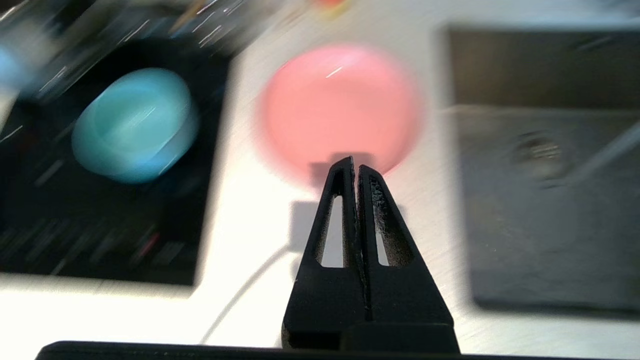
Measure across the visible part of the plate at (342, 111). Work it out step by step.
Real size ≈ 21.8 cm
Opposite edges: (257, 130), (418, 95)
Apparent size = √((418 - 257)² + (130 - 95)²) = 165 px
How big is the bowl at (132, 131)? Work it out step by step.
Real size ≈ 16.7 cm
Opposite edges: (91, 171), (185, 83)
Apparent size = √((185 - 91)² + (171 - 83)²) = 129 px
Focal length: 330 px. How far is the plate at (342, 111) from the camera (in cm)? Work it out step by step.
Depth = focal length · real size / apparent size = 330 · 21.8 / 165 = 43.6 cm
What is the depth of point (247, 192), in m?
0.40
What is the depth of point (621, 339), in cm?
32.7
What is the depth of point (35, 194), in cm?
40.2
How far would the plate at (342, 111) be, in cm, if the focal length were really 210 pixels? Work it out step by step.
Depth = focal length · real size / apparent size = 210 · 21.8 / 165 = 27.7 cm
